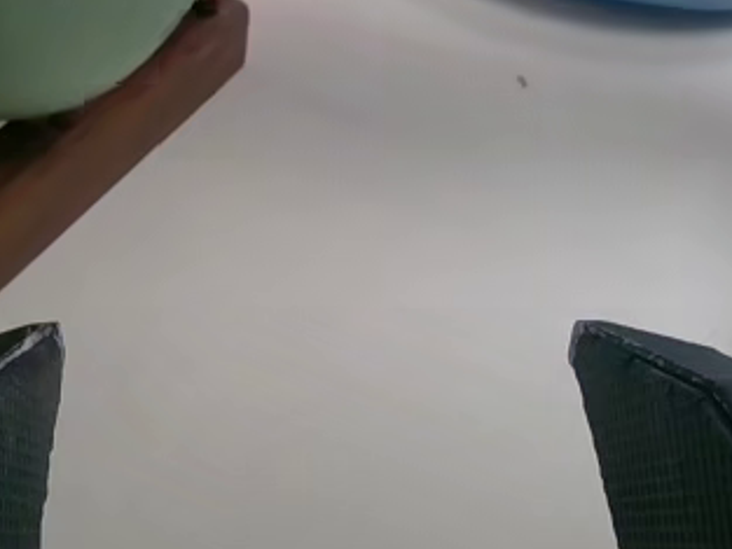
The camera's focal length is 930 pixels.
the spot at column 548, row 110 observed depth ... 30.7 cm
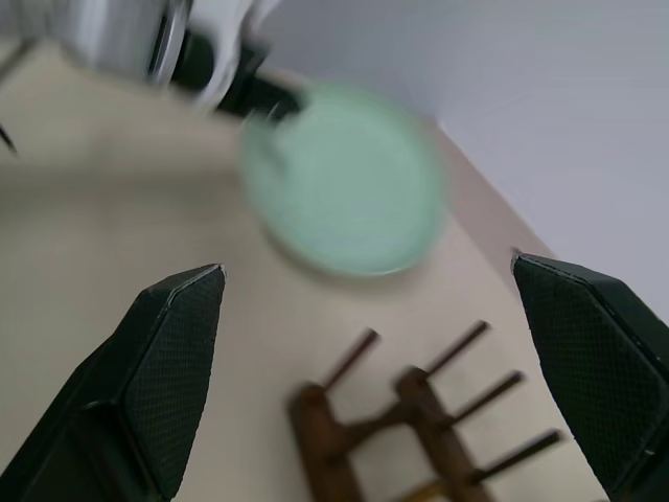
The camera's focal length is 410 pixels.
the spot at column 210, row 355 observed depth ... 9.3 cm
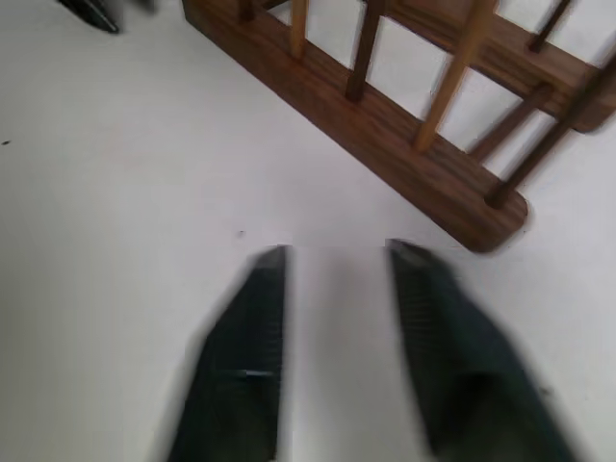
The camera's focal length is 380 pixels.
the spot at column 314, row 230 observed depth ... 15.6 cm
